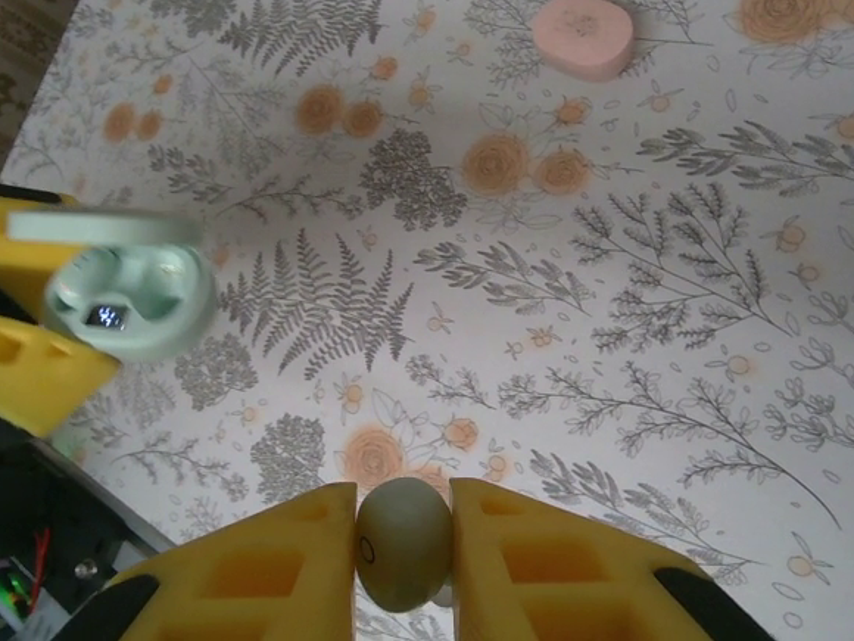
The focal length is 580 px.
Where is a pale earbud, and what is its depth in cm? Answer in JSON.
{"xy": [402, 537], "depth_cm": 8.3}
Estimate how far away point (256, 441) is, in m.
0.38
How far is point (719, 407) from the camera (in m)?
0.28
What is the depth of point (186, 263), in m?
0.18
